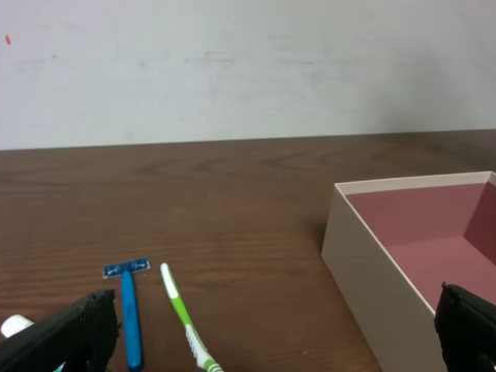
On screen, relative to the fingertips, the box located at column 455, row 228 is higher.
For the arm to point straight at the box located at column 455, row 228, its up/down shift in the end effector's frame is 149 mm down.
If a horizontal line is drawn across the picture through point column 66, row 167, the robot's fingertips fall below it.
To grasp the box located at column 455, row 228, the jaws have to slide right.
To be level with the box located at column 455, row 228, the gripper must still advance 266 mm.
